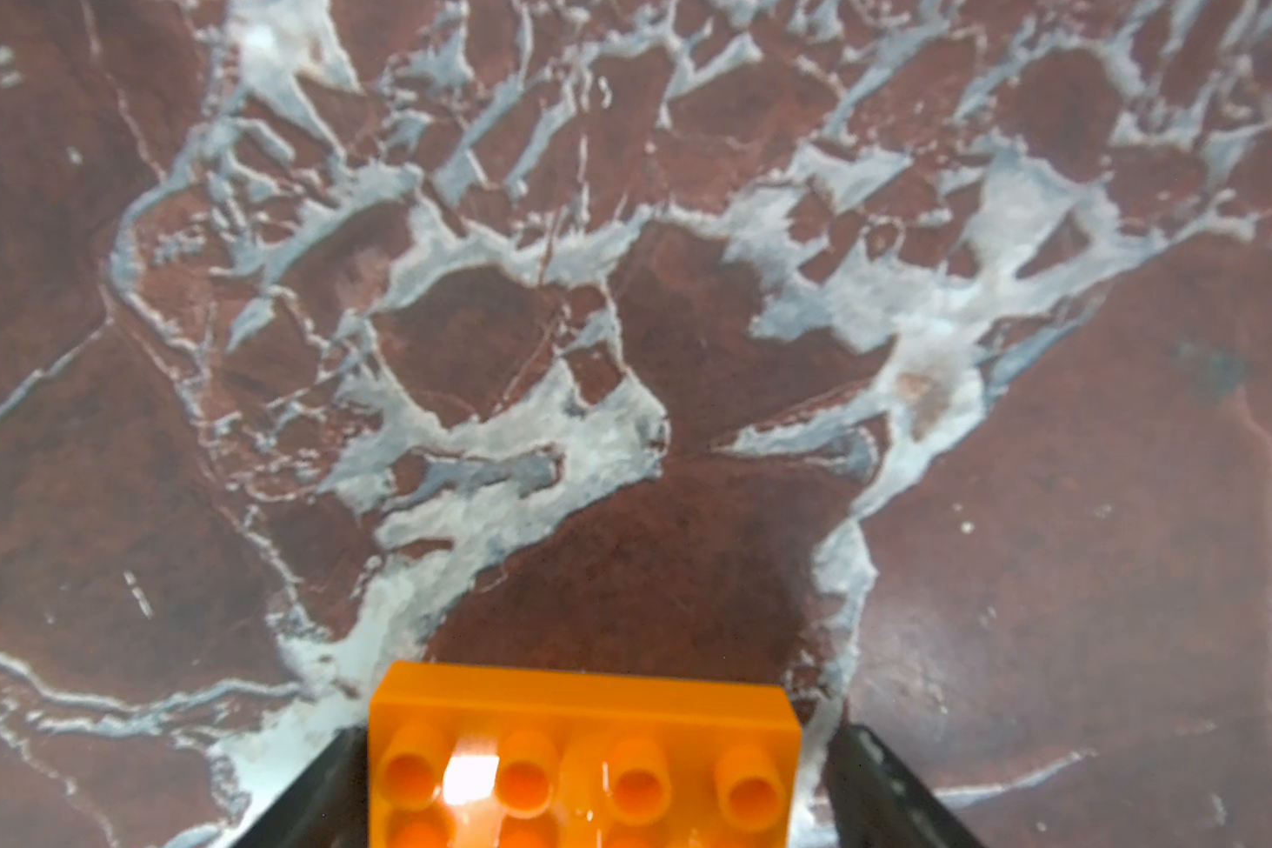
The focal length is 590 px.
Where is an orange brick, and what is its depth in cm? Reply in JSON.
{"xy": [582, 791], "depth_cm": 8.4}
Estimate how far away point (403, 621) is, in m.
0.094
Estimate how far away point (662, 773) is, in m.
0.081
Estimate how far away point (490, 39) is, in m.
0.080
